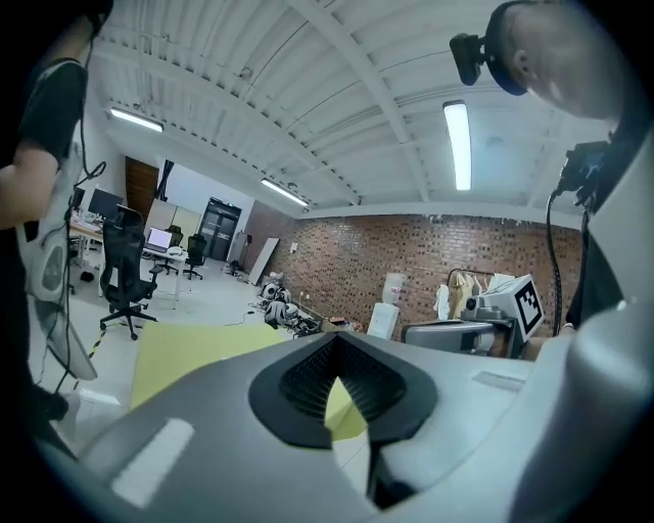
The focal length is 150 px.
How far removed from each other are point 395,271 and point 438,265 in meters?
0.692

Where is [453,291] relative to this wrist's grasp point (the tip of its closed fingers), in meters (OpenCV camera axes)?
(1.455, 0.341, 1.452)

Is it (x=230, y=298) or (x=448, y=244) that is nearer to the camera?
(x=448, y=244)

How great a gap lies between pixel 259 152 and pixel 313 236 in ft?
7.600

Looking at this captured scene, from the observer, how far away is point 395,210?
2700 mm

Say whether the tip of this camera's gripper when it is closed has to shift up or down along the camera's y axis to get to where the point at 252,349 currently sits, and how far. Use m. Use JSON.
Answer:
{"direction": "down", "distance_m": 0.310}

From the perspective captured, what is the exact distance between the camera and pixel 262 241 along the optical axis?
231.62 inches

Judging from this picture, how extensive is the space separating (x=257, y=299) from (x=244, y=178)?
296.5cm

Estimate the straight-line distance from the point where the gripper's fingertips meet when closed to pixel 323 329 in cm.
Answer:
268.4

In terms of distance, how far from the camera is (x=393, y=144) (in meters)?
1.555

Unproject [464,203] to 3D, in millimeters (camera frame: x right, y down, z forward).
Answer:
(2097, -876, 1921)

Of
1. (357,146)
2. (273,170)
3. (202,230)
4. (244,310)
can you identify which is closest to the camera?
(357,146)

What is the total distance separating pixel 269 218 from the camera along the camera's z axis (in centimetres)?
611.3

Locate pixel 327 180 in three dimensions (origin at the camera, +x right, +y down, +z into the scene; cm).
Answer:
(-7.8, -146.9, 268.9)

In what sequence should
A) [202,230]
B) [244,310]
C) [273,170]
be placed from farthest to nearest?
1. [202,230]
2. [273,170]
3. [244,310]

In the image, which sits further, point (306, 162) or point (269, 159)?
point (269, 159)

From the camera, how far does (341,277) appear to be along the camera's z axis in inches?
124.17

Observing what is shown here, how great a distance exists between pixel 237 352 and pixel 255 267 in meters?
5.147

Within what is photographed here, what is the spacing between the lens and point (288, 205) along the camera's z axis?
4.401 m

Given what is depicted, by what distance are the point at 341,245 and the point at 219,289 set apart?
2.992 metres

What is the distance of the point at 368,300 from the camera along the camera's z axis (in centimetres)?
267.6

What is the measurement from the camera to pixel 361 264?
9.665ft

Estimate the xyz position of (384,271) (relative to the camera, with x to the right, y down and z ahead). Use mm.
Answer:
(926, 213, 2612)

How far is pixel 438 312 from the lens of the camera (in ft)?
5.032

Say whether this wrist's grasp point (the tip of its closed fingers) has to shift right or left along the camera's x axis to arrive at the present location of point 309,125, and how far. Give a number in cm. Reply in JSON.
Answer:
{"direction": "left", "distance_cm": 31.2}

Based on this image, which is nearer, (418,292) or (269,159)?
(418,292)

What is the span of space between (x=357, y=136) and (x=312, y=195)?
2318mm
